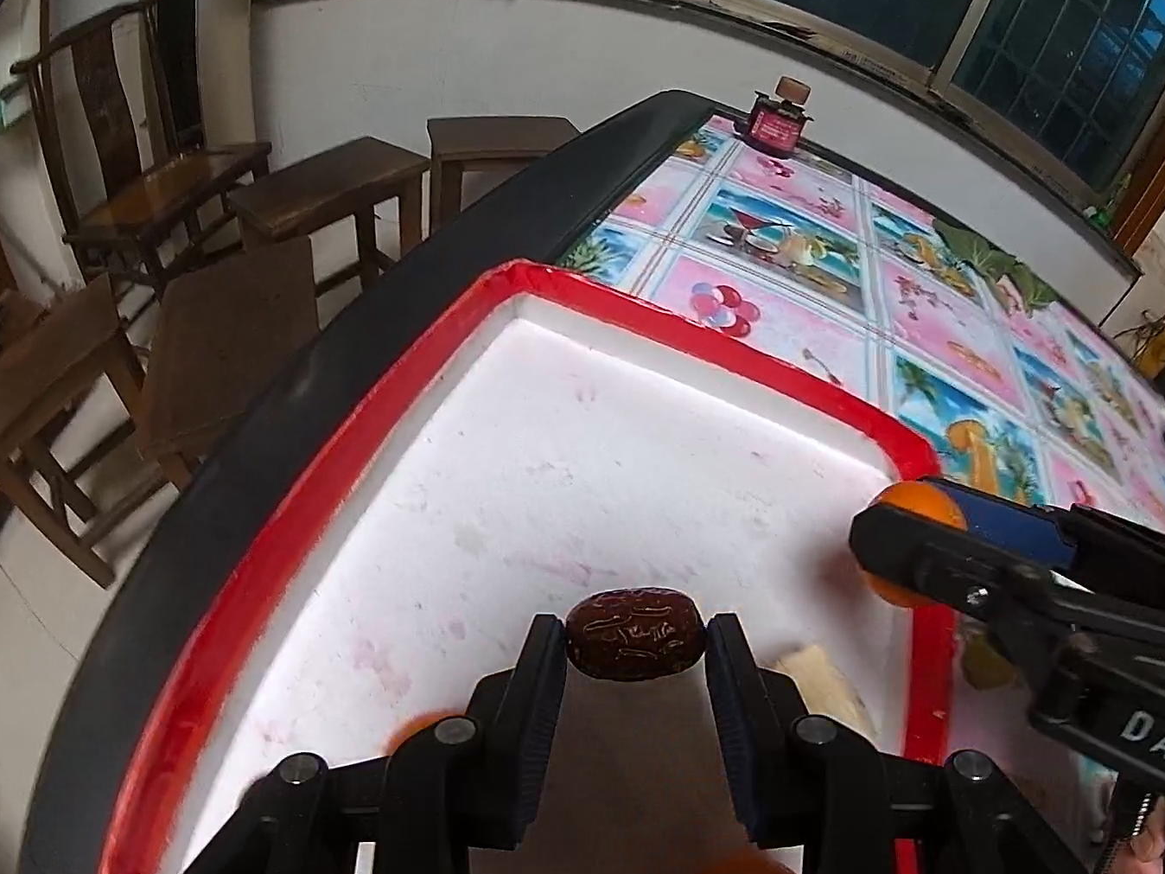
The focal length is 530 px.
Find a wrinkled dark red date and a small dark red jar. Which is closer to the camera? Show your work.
Wrinkled dark red date: at (633, 635), depth ≈ 11.5 cm
Small dark red jar: at (778, 122), depth ≈ 43.9 cm
Compare the depths: 11.5 < 43.9
Answer: wrinkled dark red date
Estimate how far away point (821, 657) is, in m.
0.14
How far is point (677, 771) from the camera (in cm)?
13.9
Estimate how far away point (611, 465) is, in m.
0.19
